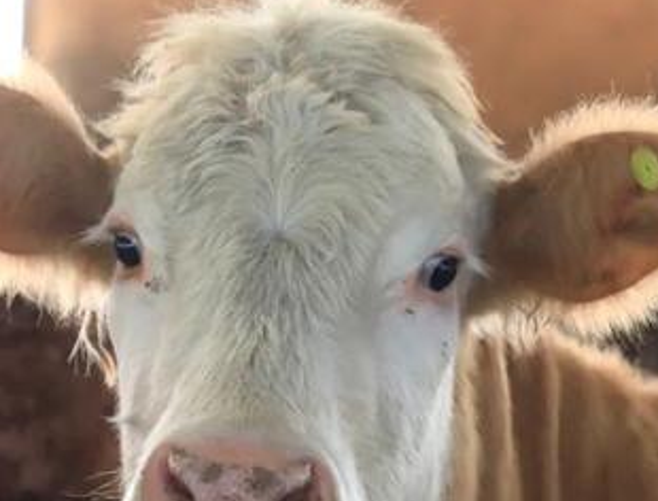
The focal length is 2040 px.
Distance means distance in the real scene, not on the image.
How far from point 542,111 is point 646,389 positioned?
2.21 m

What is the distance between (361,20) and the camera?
199 centimetres

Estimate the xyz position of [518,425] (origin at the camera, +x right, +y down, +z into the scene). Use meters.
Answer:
(0.20, 0.19, 2.16)

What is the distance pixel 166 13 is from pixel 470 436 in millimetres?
2258

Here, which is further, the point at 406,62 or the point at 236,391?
the point at 406,62

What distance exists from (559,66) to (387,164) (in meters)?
2.74

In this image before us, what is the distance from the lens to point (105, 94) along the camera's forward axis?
169 inches

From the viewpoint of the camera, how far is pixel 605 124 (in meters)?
1.94

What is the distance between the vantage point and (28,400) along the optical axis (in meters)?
2.51

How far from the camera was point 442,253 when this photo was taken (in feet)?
6.02

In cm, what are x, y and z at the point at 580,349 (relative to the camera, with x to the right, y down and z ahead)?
(28, 11, 230)

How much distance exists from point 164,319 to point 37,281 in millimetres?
328

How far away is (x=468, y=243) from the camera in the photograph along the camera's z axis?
6.18 feet

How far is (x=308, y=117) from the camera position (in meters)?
1.83

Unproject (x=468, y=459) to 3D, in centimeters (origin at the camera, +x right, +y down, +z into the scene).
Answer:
(14, 21, 202)

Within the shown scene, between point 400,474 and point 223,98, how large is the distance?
14.8 inches

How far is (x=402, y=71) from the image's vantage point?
6.35 feet

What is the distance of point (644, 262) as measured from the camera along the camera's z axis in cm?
196

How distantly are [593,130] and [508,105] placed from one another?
2.56 meters

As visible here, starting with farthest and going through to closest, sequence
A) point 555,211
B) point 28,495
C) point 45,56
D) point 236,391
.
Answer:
1. point 45,56
2. point 28,495
3. point 555,211
4. point 236,391

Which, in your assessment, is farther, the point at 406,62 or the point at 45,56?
the point at 45,56

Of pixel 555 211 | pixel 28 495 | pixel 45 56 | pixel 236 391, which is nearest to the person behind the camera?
pixel 236 391
